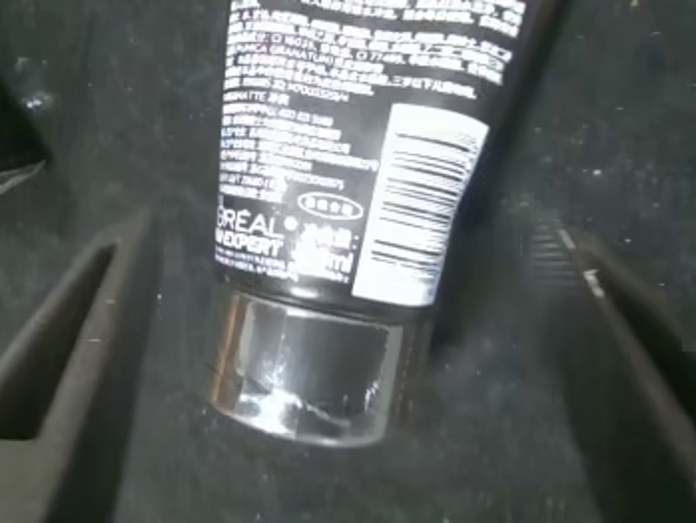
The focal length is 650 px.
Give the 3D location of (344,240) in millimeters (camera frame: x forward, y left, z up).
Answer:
(121, 1, 4)

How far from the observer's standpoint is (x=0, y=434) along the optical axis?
0.077m

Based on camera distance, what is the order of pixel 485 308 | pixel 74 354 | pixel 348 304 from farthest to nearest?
pixel 485 308, pixel 348 304, pixel 74 354

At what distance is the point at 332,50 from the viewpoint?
0.124 meters

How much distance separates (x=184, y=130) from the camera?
0.159 m

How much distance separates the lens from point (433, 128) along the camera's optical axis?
122mm

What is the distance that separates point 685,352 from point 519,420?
8.1 centimetres

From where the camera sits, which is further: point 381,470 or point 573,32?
point 381,470

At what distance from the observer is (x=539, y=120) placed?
5.86 inches

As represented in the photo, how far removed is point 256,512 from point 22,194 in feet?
0.371

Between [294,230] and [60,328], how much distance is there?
1.80 inches

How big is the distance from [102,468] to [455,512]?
0.405 ft

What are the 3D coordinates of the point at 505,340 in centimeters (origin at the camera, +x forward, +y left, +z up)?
(16.5, -3.9, -2.0)

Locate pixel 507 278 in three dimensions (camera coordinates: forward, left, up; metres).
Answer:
(0.160, -0.038, -0.004)

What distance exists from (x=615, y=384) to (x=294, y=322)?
0.055 meters

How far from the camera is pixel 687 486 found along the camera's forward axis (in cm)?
7.8

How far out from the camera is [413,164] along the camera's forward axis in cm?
12.2

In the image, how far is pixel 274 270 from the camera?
12.2cm

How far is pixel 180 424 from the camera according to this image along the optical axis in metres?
0.185

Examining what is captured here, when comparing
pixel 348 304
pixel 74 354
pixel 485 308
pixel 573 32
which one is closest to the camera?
pixel 74 354

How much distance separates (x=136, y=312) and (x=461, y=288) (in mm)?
85

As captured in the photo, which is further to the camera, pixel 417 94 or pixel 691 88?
pixel 691 88

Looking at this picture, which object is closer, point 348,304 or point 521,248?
point 348,304
